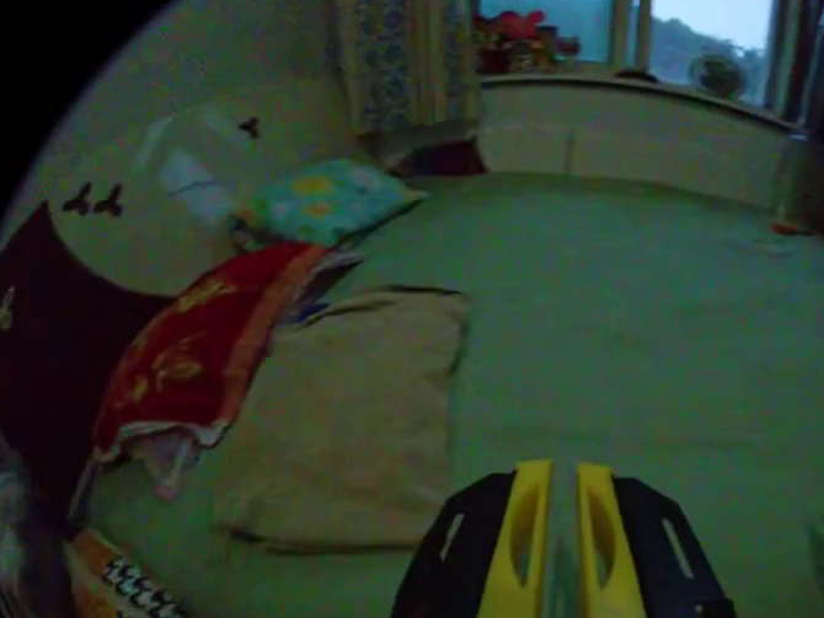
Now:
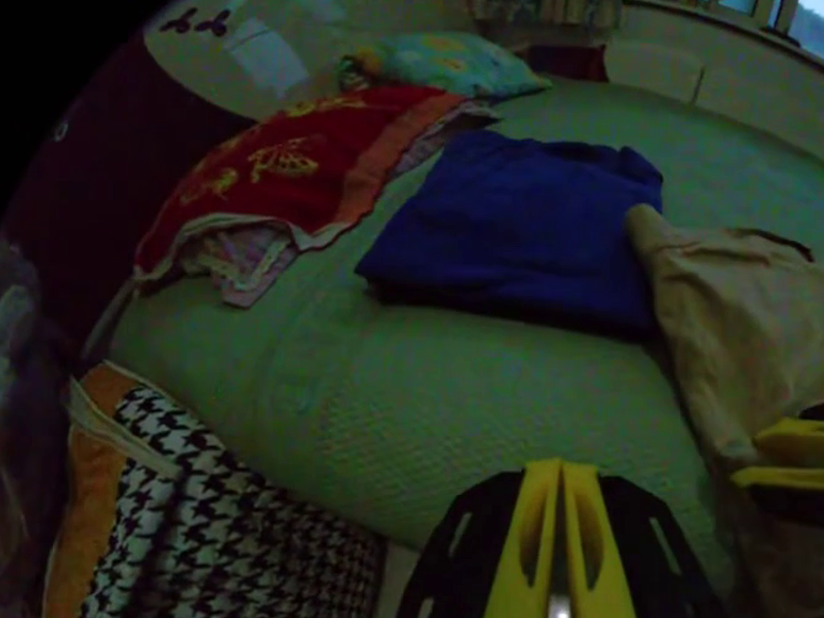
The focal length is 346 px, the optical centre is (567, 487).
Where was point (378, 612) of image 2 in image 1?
out of view
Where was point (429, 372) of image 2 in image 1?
[274, 554]
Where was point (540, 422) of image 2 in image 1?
[335, 586]
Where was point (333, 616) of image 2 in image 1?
out of view
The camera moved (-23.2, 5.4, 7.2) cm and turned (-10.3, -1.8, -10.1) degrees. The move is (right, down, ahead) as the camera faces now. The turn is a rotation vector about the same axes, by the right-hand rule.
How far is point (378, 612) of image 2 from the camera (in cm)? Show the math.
In image 1: out of view, so can't triangulate
Estimated depth ≈ 70.4 cm
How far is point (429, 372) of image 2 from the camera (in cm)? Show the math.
In image 1: (274, 554)
Lens distortion: too large to triangulate
Estimated depth ≈ 26.5 cm
